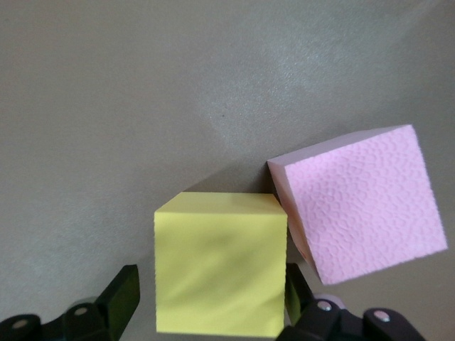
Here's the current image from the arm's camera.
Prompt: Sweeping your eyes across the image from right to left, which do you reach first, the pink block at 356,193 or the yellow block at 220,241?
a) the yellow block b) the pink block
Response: b

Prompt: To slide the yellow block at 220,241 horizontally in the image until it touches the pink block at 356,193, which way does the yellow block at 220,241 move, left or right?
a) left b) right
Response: b

